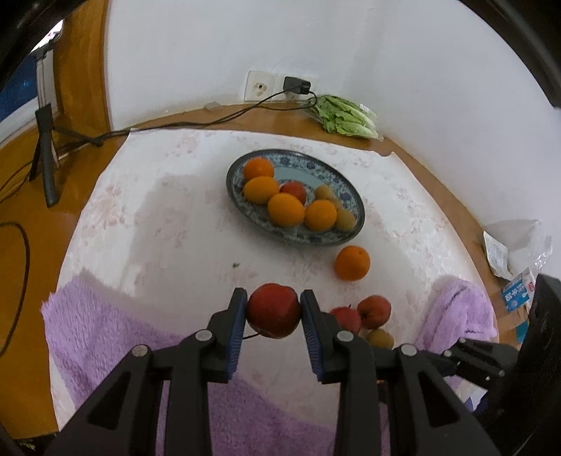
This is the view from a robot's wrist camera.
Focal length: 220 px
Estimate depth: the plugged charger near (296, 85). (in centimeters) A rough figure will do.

Depth: 46 cm.

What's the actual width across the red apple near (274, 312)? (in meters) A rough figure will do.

Probably around 0.03 m.

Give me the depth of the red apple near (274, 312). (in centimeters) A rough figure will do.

I'd estimate 10 cm.

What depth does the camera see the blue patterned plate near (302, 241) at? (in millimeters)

Estimated at 212 mm.

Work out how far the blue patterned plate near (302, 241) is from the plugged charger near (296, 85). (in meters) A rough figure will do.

Around 0.48 m.

